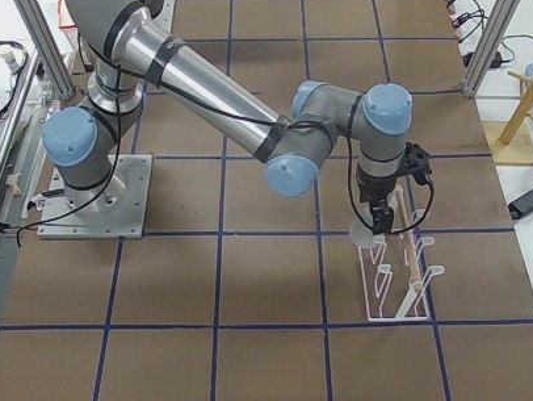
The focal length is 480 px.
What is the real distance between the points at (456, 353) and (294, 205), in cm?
50.7
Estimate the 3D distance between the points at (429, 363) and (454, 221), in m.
0.374
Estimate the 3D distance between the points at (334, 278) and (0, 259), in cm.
159.4
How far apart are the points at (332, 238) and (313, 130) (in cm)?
44.7
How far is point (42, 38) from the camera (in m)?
1.245
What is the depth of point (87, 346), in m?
1.040
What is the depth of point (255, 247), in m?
1.160
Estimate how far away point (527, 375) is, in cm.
100.2
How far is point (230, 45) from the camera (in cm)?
151.7
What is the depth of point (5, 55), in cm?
242.3
